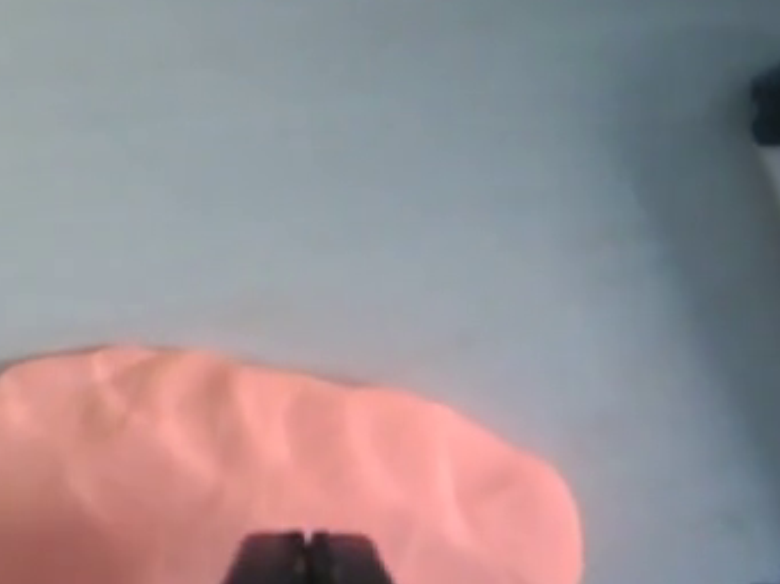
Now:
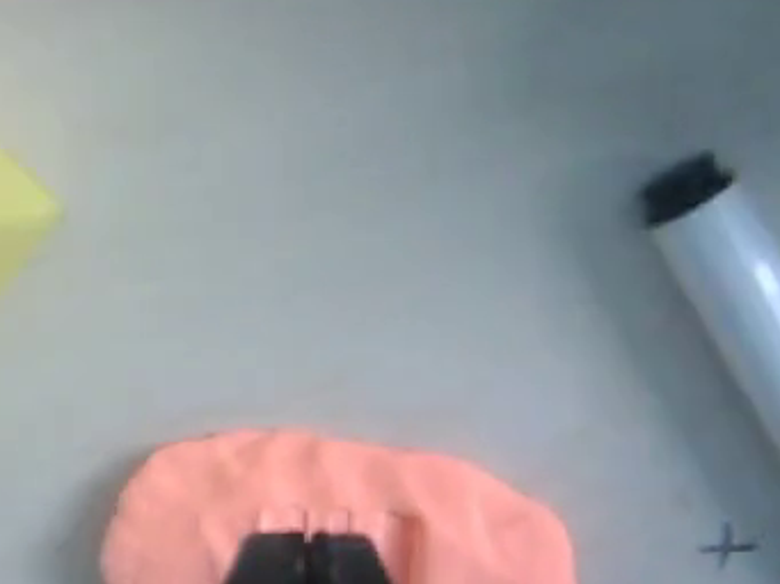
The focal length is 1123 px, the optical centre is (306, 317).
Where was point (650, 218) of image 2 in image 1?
[762, 130]
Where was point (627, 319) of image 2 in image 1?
[702, 274]
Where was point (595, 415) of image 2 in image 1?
[631, 401]
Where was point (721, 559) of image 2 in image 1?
out of view
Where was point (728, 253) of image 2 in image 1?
out of view
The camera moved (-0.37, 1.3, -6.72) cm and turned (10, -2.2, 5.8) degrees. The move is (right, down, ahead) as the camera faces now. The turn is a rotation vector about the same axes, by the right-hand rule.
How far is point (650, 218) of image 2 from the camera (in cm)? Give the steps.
Same point in image 1: (762, 130)
Lens distortion: small
Without the rotation = (762, 130) rotated by (-10, 2.2, -5.8) degrees = (793, 279)
Shift in x = 793 - 650 = 143 px
Pixels from centre = 793 - 306 = 487 px
Depth = (focal length * move right - pixels from centre * move ahead) / shift = (1123 * (-0.37) - 487 * (-6.72)) / 143 = (-415.51 - (-3272.64)) / 143 = 2857.13 / 143 = 20.0 cm
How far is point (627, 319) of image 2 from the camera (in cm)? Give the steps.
Same point in image 1: (702, 274)
Lens distortion: small
Without the rotation = (702, 274) rotated by (-10, 2.2, -5.8) degrees = (757, 428)
Shift in x = 757 - 627 = 130 px
Pixels from centre = 757 - 306 = 451 px
Depth = (focal length * move right - pixels from centre * move ahead) / shift = (1123 * (-0.37) - 451 * (-6.72)) / 130 = (-415.51 - (-3030.72)) / 130 = 2615.21 / 130 = 20.1 cm
